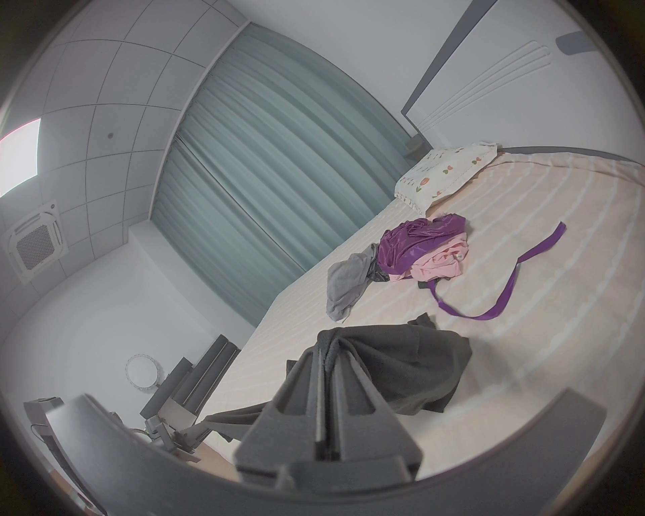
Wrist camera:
nearer the camera, the point at (277,175) or the point at (370,110) ... the point at (370,110)
nearer the camera, the point at (423,174) or the point at (337,226) ... the point at (423,174)
measured depth of the point at (357,202) ... 158 centimeters
estimated depth of the point at (292,175) ... 158 centimeters
the point at (382,166) depth from viewpoint ... 140 centimeters
